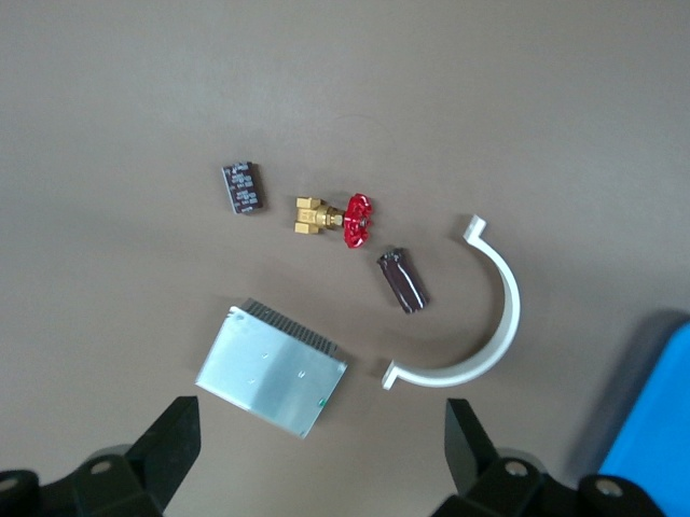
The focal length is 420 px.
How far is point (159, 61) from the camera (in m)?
0.403
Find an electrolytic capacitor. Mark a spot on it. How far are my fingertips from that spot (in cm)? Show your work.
Where the fingertips would meet: pixel (322, 420), depth ≈ 16.4 cm
Electrolytic capacitor: pixel (401, 280), depth ≈ 41.2 cm
Forward = object depth − fingertip depth = 41.2 − 16.4 = 24.8 cm
Right of the fingertips ≈ 6.3 cm
Down from the fingertips ≈ -4.5 cm
Total distance = √(forward² + right² + down²) = √(24.8² + 6.3² + (-4.5)²) = 26.0 cm
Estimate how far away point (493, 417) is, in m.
0.461
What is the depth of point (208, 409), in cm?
48.1
